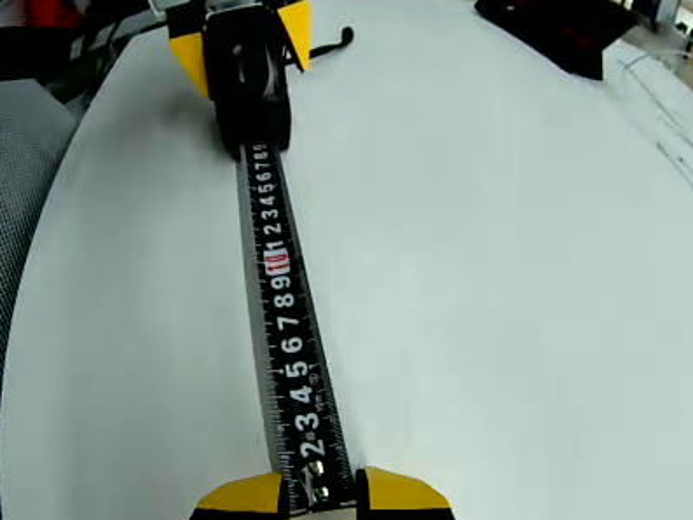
1. whats closer to the camera the blade located at x=287, y=337 or the case located at x=241, y=75
Reply in plain English.
The blade is closest.
2. Which is nearer to us in this shot, the point at x=456, y=198 or the point at x=187, y=302? Reply in plain English.
It's the point at x=187, y=302.
3. Ranking the point at x=604, y=159 and the point at x=627, y=388 by distance from the camera, which comes out farther? Reply in plain English.
The point at x=604, y=159 is the farther one.
